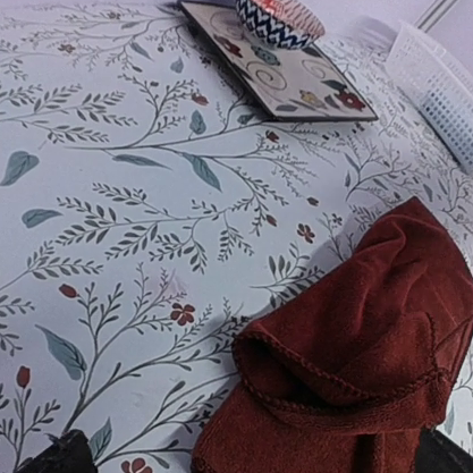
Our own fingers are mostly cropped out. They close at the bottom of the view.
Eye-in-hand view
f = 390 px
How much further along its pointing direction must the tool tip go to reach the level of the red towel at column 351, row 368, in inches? That'd be 3.8 inches.
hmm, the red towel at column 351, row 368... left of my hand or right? Hmm, right.
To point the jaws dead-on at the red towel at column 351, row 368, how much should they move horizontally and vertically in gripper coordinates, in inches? Move 2.1 inches right and 2.1 inches down.
